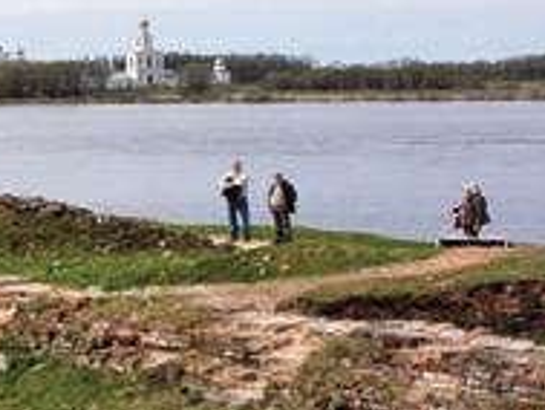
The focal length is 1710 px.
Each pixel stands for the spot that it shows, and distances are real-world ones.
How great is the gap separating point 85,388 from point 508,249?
21.1 feet

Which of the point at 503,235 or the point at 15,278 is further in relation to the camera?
the point at 503,235

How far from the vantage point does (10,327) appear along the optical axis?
55.5ft

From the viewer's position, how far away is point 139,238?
24068mm

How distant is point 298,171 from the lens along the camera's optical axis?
6486cm

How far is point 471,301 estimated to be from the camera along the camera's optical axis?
1687cm

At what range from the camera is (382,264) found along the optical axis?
63.4 ft

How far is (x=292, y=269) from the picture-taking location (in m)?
19.2

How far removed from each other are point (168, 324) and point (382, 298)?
7.95 ft

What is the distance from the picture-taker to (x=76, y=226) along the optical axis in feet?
79.4

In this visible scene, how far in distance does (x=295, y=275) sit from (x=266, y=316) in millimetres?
3296

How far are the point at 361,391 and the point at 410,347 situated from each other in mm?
670

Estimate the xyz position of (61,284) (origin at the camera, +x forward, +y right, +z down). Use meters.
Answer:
(19.32, -2.39, 0.90)

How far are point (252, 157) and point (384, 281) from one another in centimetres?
5812

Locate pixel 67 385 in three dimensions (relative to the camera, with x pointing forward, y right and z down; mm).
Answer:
(15474, -1864, 1642)

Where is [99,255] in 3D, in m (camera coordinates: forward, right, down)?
(22.71, -2.31, 0.68)

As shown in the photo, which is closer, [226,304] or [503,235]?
[226,304]

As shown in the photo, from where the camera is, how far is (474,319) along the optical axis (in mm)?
16617

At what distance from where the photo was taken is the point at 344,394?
13507 mm

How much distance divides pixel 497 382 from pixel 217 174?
168 feet
